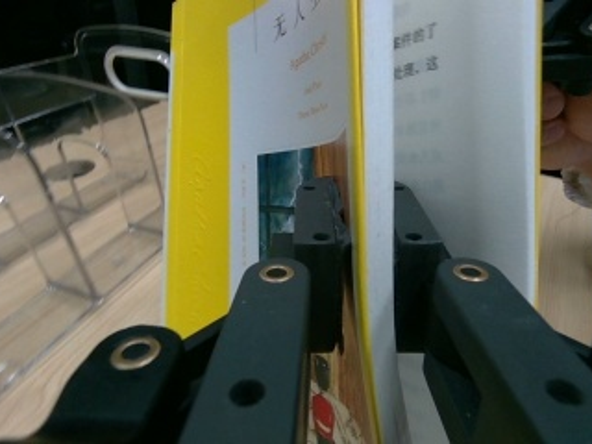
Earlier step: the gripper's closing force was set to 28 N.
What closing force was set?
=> The closing force was set to 28 N.
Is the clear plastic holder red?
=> No, it's transparent and colourless.
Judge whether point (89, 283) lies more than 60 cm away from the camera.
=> no
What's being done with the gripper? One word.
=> Grasping
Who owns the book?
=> I can't tell from the photo who owns it.
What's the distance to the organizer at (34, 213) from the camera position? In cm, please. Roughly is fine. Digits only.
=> 34
